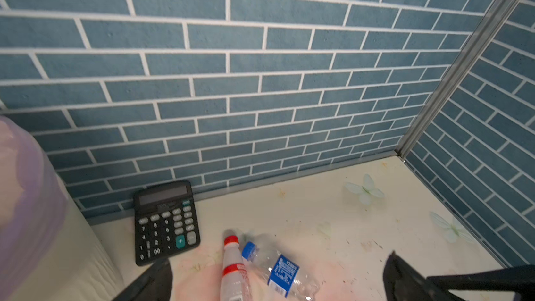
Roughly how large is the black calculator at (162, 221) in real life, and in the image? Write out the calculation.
True size ≈ 14.8 cm
Edge pixels: (155, 185), (169, 256)
Apparent size = √((169 − 155)² + (256 − 185)²) = 72 px
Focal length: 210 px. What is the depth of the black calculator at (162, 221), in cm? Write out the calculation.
Depth = focal length × true size / apparent size = 210 × 14.8 / 72 = 43.2 cm
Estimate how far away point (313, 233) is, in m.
0.519
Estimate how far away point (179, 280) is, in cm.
41.4
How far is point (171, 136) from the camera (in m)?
0.433
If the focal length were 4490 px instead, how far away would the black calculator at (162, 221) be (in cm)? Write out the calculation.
Depth = focal length × true size / apparent size = 4490 × 14.8 / 72 = 922.9 cm
